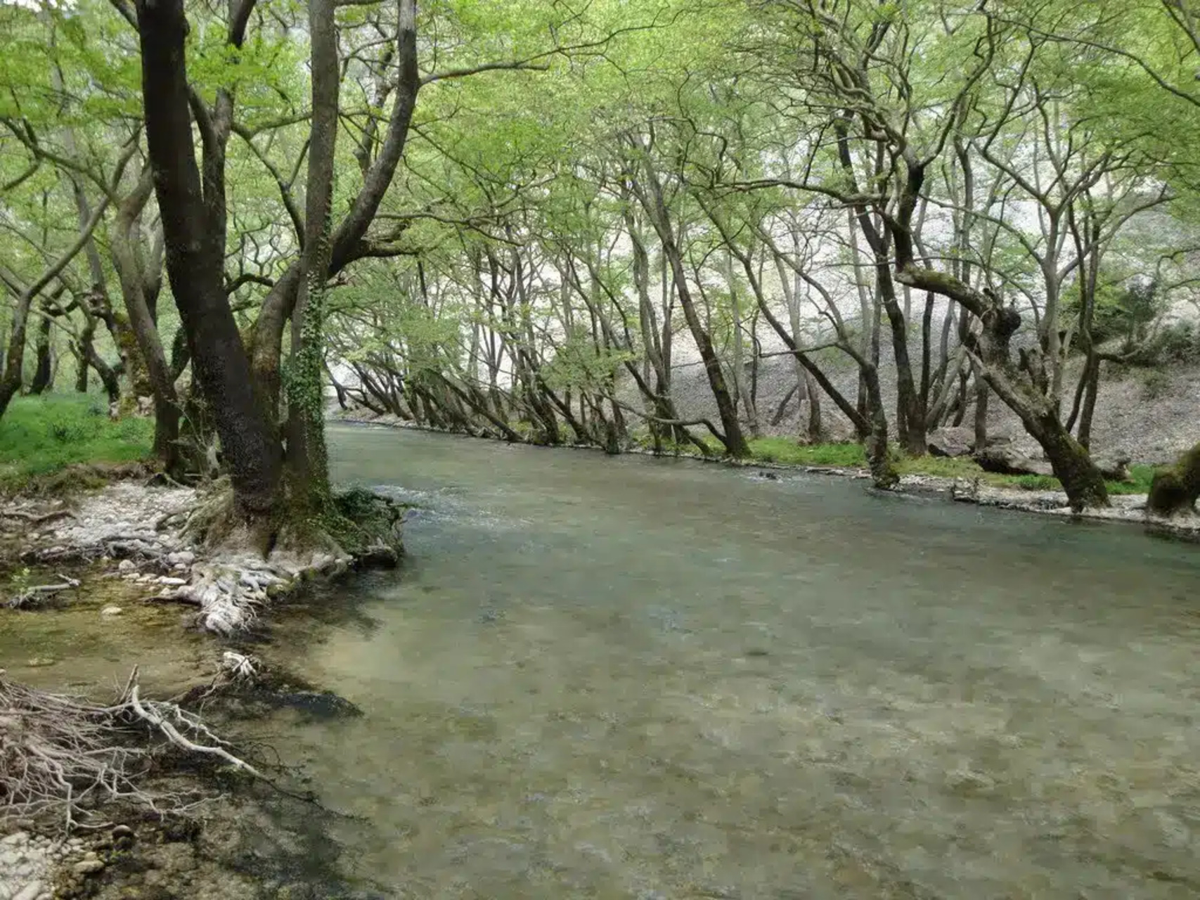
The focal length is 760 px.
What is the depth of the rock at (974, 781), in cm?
478.3
